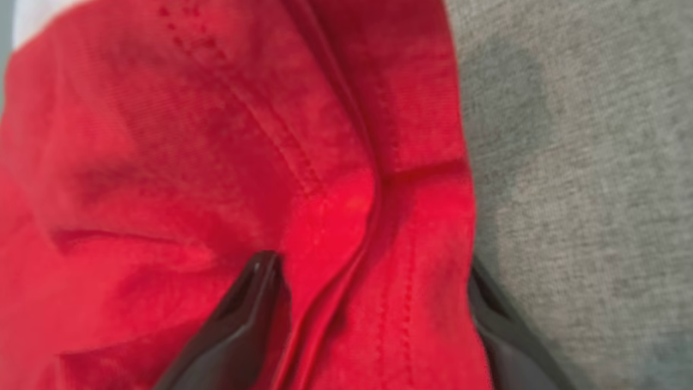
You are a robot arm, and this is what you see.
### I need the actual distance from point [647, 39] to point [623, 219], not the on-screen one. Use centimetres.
I get 3.6 centimetres.

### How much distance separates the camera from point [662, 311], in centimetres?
7.0 centimetres.

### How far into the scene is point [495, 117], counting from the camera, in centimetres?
It's 9.5 centimetres away.

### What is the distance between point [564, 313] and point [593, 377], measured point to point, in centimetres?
About 1.2 centimetres apart.

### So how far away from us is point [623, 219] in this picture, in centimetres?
About 7.6 centimetres.

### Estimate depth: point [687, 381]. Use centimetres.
6.5 centimetres.

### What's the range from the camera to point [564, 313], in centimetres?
7.7 centimetres, roughly.

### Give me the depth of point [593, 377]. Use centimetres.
The depth is 7.2 centimetres.

